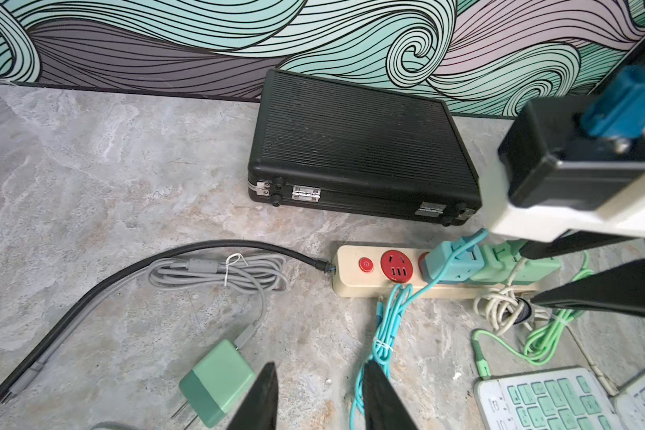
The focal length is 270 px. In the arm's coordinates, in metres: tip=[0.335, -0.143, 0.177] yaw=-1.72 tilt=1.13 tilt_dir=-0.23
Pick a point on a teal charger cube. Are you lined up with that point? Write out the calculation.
Teal charger cube: at (221, 376)
Where the gripper would land, going straight down: (288, 407)
Gap right in the picture ≈ -0.055 m
Gap up in the picture ≈ 0.017 m
Picture right, in the arm's axes = (cos(yaw), sin(yaw)) = (cos(-1.72), sin(-1.72)) = (-0.149, -0.989)
Picture up, in the arm's axes = (-sin(yaw), cos(yaw)) = (0.989, -0.149)
Move = gap right × picture right + gap up × picture up = -0.055 × (-0.149, -0.989) + 0.017 × (0.989, -0.149) = (0.025, 0.052) m
New position = tip + move = (0.335, -0.143) + (0.025, 0.052) = (0.360, -0.091) m
Length of the move = √(0.025² + 0.052²) = 0.058 m
Lined up (within 0.02 m)? 0.058 ≥ 0.02, so no
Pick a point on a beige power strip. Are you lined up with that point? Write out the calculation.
Beige power strip: at (355, 283)
Where the gripper would land, going straight down: (288, 407)
Gap right in the picture ≈ 0.061 m
Gap up in the picture ≈ 0.099 m
Picture right, in the arm's axes = (cos(yaw), sin(yaw)) = (cos(-1.72), sin(-1.72)) = (-0.149, -0.989)
Picture up, in the arm's axes = (-sin(yaw), cos(yaw)) = (0.989, -0.149)
Move = gap right × picture right + gap up × picture up = 0.061 × (-0.149, -0.989) + 0.099 × (0.989, -0.149) = (0.089, -0.075) m
New position = tip + move = (0.335, -0.143) + (0.089, -0.075) = (0.424, -0.218) m
Length of the move = √(0.089² + (-0.075)²) = 0.116 m
Lined up (within 0.02 m)? 0.116 ≥ 0.02, so no
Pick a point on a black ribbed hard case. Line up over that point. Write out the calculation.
Black ribbed hard case: at (355, 148)
Where the gripper would land, going straight down: (288, 407)
Gap right in the picture ≈ 0.062 m
Gap up in the picture ≈ 0.251 m
Picture right, in the arm's axes = (cos(yaw), sin(yaw)) = (cos(-1.72), sin(-1.72)) = (-0.149, -0.989)
Picture up, in the arm's axes = (-sin(yaw), cos(yaw)) = (0.989, -0.149)
Move = gap right × picture right + gap up × picture up = 0.062 × (-0.149, -0.989) + 0.251 × (0.989, -0.149) = (0.239, -0.099) m
New position = tip + move = (0.335, -0.143) + (0.239, -0.099) = (0.574, -0.242) m
Length of the move = √(0.239² + (-0.099)²) = 0.259 m
Already lined up (within 0.02 m)? 0.259 ≥ 0.02, so no
